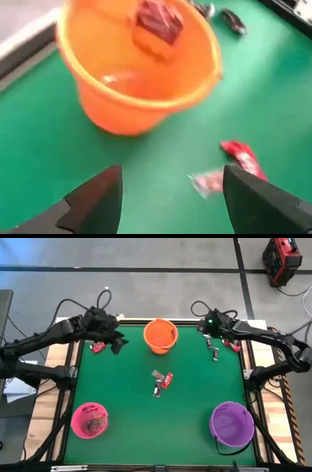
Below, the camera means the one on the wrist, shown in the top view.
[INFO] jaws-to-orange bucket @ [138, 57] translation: 3.0 cm left, 2.7 cm up and 28.8 cm forward.
